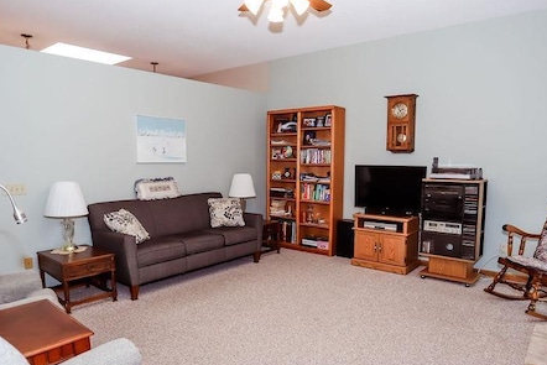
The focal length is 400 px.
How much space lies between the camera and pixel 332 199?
17.9 ft

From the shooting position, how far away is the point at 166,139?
5234mm

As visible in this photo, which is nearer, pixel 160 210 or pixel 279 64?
pixel 160 210

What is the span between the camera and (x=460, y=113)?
462 centimetres

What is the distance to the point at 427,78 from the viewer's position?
4.86 meters

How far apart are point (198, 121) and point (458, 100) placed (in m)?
3.28

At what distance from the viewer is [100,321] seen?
332 centimetres

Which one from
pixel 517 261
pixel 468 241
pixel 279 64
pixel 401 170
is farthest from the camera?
pixel 279 64

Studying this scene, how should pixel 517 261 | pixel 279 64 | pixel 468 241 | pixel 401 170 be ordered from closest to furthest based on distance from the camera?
pixel 517 261 → pixel 468 241 → pixel 401 170 → pixel 279 64

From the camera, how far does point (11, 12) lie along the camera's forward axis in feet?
14.6

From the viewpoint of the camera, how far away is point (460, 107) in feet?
15.2

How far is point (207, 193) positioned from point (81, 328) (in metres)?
3.62

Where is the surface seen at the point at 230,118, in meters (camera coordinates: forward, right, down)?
(6.02, -0.62, -0.93)

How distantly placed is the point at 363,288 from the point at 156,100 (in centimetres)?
333

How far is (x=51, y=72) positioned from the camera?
4.22 meters

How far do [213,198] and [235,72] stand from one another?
8.32ft

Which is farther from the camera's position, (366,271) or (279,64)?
(279,64)

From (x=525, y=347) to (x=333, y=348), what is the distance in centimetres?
137

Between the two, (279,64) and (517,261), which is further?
(279,64)

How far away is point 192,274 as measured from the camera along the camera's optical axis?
463 centimetres

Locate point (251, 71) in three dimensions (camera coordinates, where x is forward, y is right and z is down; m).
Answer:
(6.67, -0.34, -1.78)

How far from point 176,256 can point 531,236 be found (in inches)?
138

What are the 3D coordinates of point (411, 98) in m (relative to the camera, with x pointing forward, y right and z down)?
(4.86, 1.65, -1.00)
